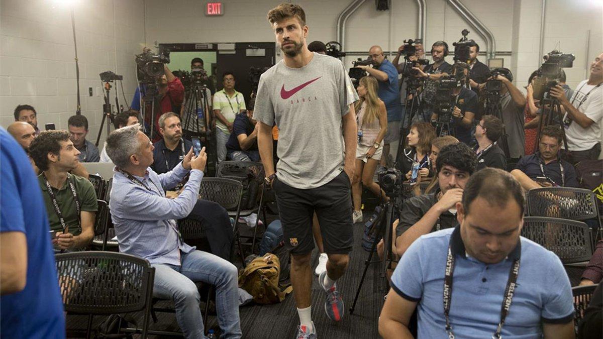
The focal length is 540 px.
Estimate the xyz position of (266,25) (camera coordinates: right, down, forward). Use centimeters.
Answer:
(-50, -205, 763)

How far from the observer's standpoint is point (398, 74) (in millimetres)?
6223

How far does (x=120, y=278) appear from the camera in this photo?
203cm

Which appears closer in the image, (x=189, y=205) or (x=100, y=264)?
(x=100, y=264)

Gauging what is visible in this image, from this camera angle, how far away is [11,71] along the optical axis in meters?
4.79

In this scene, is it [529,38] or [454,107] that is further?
[529,38]

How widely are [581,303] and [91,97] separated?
5.79 m

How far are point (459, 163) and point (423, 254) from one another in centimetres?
83

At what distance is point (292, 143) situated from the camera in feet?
8.26

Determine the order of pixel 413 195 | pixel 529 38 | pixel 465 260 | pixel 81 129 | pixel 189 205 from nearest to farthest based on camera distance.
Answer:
1. pixel 465 260
2. pixel 189 205
3. pixel 413 195
4. pixel 81 129
5. pixel 529 38

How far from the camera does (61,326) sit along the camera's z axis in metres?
1.19

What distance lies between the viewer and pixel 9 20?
4.75 meters

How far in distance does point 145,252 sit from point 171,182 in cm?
64

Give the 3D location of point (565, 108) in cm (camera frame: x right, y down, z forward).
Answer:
(223, -51, 454)

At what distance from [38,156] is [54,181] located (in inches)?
6.0

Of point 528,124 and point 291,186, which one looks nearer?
point 291,186

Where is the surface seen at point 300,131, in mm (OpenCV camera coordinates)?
(-4, -178, 2494)

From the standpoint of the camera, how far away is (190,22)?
25.5 feet

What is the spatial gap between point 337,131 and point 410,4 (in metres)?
5.44

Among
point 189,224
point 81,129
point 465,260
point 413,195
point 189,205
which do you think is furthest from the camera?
point 81,129

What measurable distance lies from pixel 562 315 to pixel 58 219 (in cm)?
241

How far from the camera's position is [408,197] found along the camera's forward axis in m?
3.05

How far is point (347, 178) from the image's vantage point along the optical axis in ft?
8.48
